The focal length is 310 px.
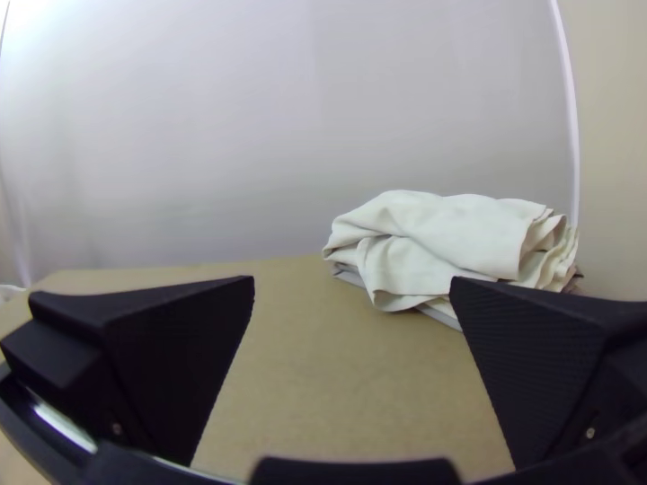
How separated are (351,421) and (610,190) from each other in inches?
28.66

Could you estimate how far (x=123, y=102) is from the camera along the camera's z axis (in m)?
0.594

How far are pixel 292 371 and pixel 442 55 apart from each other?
2.033 feet

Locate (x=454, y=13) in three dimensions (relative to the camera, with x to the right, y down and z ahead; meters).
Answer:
(0.267, -0.481, 0.474)

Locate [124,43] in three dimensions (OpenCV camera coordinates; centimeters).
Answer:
(-52.9, -47.3, 53.8)

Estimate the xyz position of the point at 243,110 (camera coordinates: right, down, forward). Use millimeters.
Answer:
(-174, -270, 587)

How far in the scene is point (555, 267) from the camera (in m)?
0.243

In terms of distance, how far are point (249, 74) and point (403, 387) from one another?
61.1cm

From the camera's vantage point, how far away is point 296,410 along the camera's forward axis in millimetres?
236

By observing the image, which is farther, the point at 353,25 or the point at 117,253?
the point at 117,253

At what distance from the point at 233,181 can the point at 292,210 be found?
5.71 inches

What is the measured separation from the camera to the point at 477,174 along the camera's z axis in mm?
592

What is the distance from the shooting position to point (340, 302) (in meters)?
0.402

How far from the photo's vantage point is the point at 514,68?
501mm

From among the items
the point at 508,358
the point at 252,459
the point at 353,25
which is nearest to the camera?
the point at 508,358

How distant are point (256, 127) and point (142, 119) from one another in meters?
0.306

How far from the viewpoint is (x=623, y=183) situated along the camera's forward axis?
0.435 meters

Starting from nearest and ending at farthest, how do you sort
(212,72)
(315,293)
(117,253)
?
(315,293)
(212,72)
(117,253)

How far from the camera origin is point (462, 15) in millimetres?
473

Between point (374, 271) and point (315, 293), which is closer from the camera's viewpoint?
point (374, 271)

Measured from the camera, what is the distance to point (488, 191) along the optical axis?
0.602 metres

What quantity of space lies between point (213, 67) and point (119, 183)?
38.7cm

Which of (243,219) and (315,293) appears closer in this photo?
(315,293)
